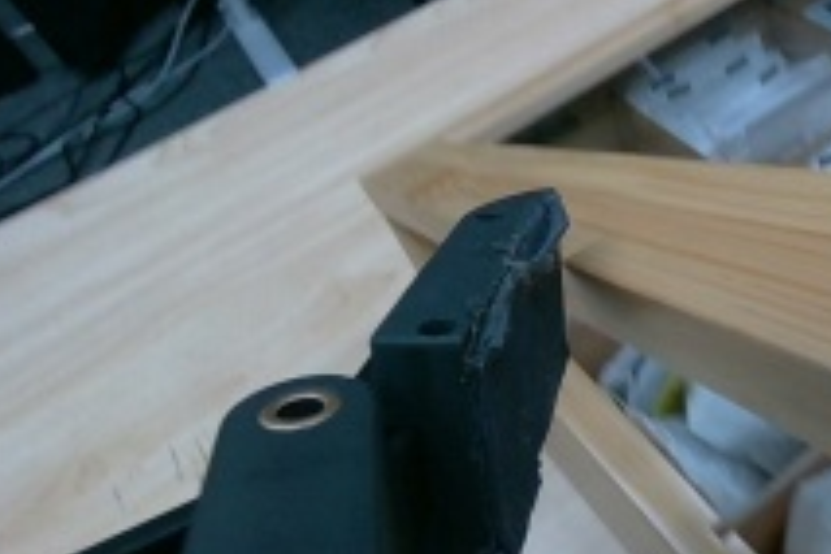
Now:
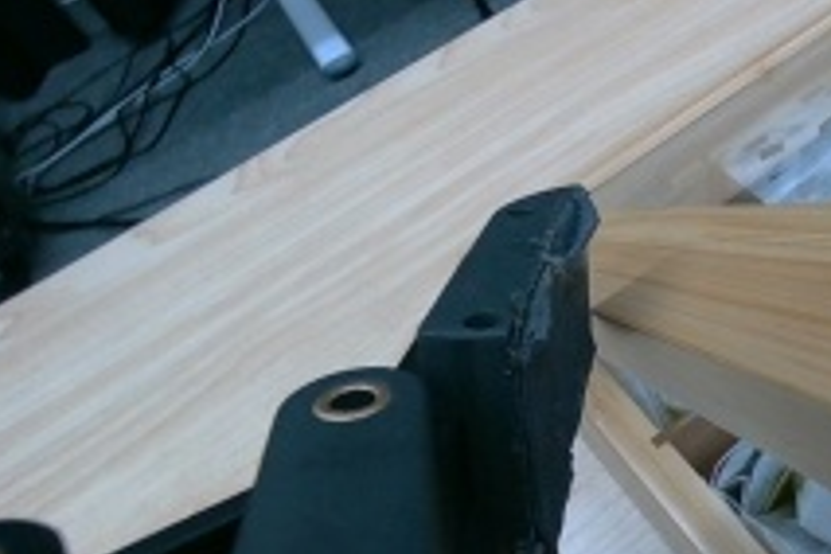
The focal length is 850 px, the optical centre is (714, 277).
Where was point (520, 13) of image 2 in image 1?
[455, 2]
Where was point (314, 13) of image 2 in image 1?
[270, 47]
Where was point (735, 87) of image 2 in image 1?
[644, 31]
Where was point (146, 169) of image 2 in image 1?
hidden
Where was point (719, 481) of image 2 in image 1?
[606, 383]
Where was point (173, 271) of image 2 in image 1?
[85, 240]
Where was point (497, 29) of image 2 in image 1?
[430, 17]
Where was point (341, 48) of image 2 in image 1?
hidden
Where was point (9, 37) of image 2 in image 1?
out of view
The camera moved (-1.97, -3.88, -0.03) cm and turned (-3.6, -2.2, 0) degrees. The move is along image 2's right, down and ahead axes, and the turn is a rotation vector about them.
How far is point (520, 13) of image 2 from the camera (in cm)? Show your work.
Match in image 1: (455, 2)
Lens distortion: small
Without the rotation = (455, 2) rotated by (3.6, 2.2, 0) degrees = (485, -55)
Shift in y = -55 − 13 = -68 px
Pixels from centre = -55 − 277 = -332 px
Depth = (focal length × move down − pixels from centre × move ahead) ÷ shift = (850 × (-3.88) − (-332) × (-0.03)) ÷ (-68) = (-3298 − 9.96) ÷ (-68) = -3307.96 ÷ (-68) = 48.6 cm
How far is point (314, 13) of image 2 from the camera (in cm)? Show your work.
Match in image 1: (270, 47)
Lens distortion: small
Without the rotation = (270, 47) rotated by (3.6, 2.2, 0) degrees = (303, -6)
Shift in y = -6 − 13 = -19 px
Pixels from centre = -6 − 277 = -283 px
Depth = (focal length × move down − pixels from centre × move ahead) ÷ shift = (850 × (-3.88) − (-283) × (-0.03)) ÷ (-19) = (-3298 − 8.49) ÷ (-19) = -3306.49 ÷ (-19) = 174.0 cm
